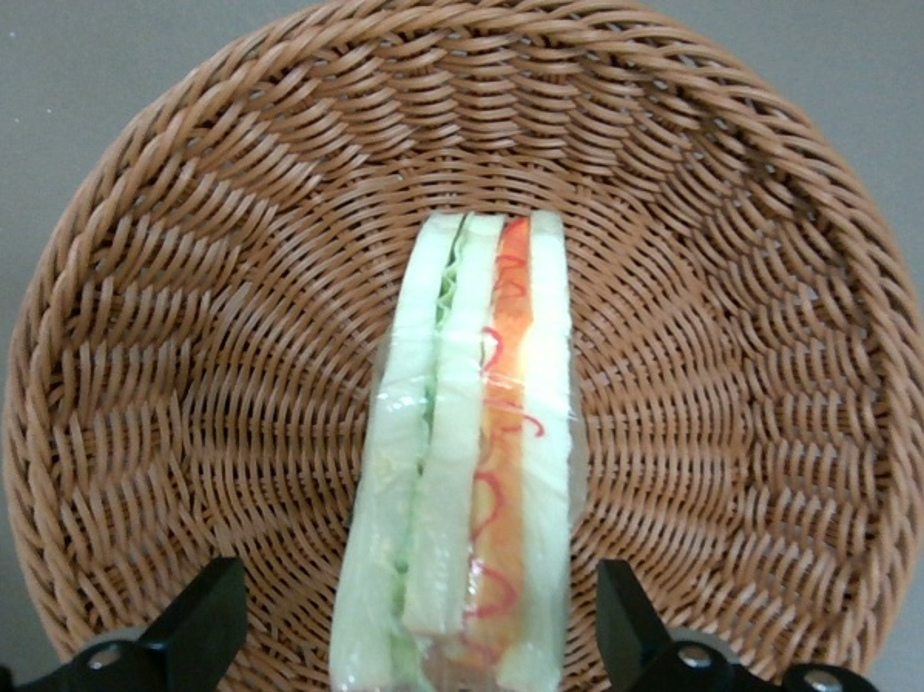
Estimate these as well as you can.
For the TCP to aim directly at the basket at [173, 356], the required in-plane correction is 4 in to the left and 2 in up.
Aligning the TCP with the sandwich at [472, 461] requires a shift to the right.
